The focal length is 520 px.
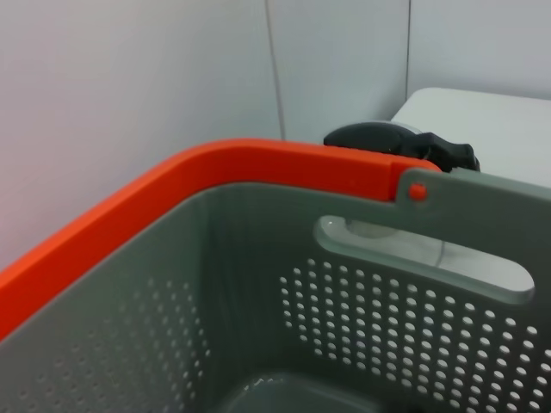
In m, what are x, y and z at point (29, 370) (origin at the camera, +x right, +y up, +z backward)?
(-0.106, -0.071, -0.233)

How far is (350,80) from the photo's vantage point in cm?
56.7

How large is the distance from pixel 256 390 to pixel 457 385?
137mm

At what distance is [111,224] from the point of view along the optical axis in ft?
0.82

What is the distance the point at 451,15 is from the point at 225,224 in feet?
1.75

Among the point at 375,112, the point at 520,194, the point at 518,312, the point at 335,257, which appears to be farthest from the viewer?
the point at 375,112

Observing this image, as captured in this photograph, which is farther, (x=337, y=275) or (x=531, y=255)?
(x=337, y=275)

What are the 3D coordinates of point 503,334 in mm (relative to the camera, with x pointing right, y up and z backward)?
(118, -63, -267)

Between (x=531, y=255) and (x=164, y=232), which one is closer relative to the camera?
(x=531, y=255)

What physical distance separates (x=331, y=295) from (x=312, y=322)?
0.104ft

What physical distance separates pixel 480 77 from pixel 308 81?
13.80 inches

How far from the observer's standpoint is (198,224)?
11.70 inches

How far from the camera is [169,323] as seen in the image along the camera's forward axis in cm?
30.3

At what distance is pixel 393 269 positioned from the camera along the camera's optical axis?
11.25 inches

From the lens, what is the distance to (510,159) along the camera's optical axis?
0.57 m

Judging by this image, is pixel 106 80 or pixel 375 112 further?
pixel 375 112

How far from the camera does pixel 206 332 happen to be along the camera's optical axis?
1.093 feet

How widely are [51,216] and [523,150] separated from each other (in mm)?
506

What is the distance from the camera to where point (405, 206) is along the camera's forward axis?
0.26 metres

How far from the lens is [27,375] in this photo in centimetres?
23.3

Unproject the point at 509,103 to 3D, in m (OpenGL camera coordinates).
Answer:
(0.302, 0.134, -0.669)

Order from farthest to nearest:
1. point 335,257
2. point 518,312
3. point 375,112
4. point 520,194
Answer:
point 375,112, point 335,257, point 518,312, point 520,194

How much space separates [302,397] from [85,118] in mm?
232
